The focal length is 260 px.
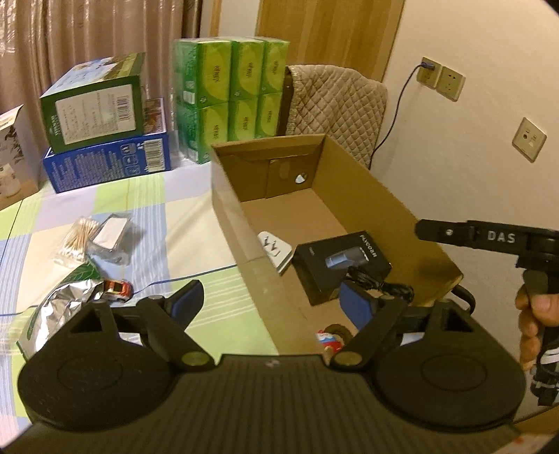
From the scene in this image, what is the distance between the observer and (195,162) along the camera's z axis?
55.4cm

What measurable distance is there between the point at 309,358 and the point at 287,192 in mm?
464

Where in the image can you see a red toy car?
[116, 290]

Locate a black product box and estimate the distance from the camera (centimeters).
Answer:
[340, 265], 35.2 centimeters

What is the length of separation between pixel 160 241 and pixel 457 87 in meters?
0.859

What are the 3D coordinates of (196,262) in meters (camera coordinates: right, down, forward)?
(-0.115, 0.061, 0.381)

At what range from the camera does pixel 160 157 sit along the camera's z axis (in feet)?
1.606

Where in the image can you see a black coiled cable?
[380,285]

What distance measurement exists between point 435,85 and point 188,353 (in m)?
0.897

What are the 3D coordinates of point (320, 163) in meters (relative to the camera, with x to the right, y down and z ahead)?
(0.093, -0.111, 0.490)

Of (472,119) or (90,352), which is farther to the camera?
(472,119)

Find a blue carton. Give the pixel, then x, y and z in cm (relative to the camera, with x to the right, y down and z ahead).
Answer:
(108, 163), at (-33.2, -11.6, 44.3)

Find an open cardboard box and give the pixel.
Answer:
[349, 182]

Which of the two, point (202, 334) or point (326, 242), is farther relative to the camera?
point (326, 242)

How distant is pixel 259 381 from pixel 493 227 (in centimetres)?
17.9

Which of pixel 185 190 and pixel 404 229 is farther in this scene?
pixel 185 190

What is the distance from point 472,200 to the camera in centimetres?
61.5

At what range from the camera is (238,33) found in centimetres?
62.9

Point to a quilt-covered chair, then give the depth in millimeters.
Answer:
(339, 101), 733 millimeters

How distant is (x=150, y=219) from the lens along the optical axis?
1.388 ft

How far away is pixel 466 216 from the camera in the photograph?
645mm

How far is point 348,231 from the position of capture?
1.515ft

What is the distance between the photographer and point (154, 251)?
377 mm
